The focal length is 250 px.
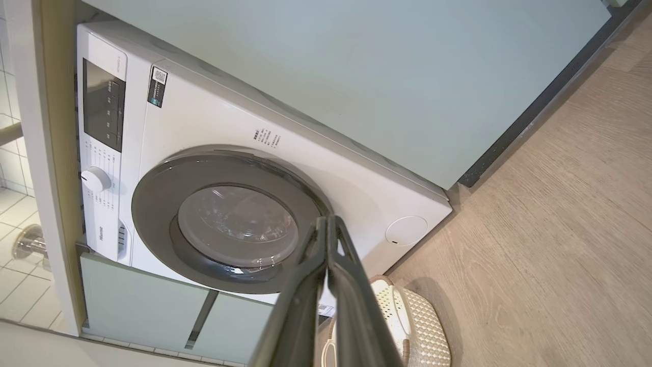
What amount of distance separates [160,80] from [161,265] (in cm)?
53.5

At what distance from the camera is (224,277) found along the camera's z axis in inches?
28.33

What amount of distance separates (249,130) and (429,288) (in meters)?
0.590

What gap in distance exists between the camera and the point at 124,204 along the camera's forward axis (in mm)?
567

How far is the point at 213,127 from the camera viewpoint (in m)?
0.472

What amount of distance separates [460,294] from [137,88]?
77.8 cm

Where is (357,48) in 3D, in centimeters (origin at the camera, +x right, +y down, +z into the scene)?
(5.4, -23.2, 41.5)

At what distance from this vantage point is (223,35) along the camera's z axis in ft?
1.294

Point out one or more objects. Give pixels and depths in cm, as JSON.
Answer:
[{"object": "white knob", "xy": [94, 179], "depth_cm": 52.3}]

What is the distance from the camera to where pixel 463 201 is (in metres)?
0.654

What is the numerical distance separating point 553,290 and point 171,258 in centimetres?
83.3

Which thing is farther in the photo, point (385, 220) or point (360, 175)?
point (385, 220)

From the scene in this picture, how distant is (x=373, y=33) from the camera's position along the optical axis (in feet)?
1.325

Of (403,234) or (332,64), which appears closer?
(332,64)

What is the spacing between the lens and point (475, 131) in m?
0.514

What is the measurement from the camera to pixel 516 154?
0.574 meters

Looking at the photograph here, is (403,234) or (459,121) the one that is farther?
(403,234)

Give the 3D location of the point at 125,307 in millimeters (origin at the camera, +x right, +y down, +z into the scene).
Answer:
(-692, 424, 832)
